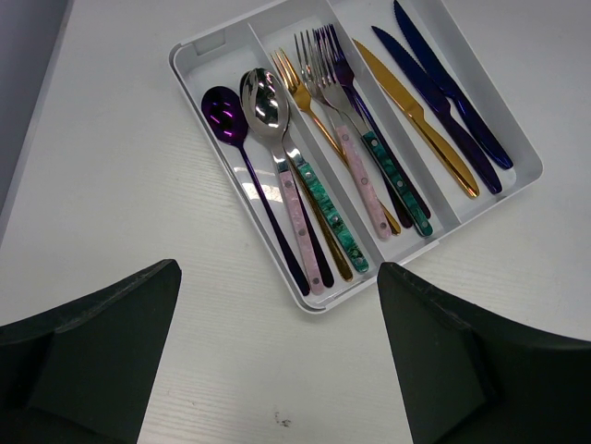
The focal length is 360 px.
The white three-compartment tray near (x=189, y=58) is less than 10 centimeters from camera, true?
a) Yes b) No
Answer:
b) No
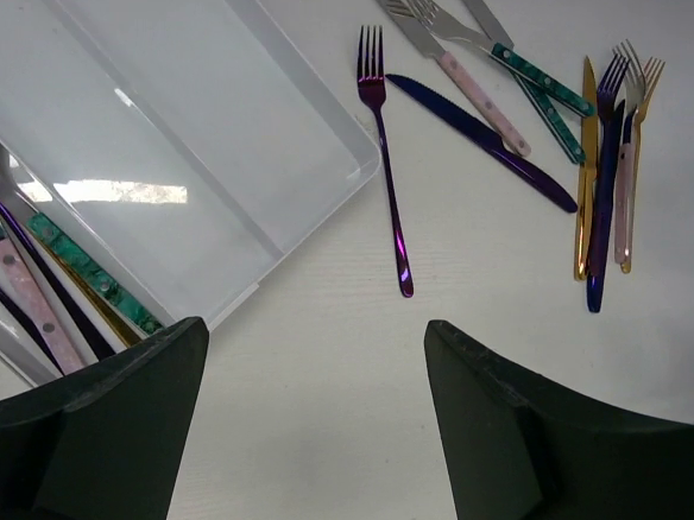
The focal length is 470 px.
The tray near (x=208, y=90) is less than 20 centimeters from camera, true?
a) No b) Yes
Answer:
a) No
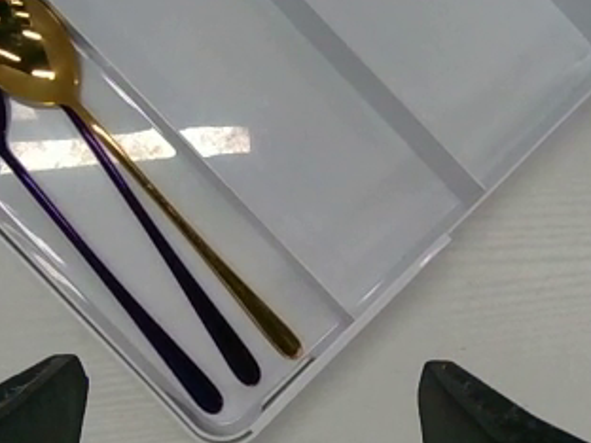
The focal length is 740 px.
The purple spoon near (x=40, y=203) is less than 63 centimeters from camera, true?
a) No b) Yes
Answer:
b) Yes
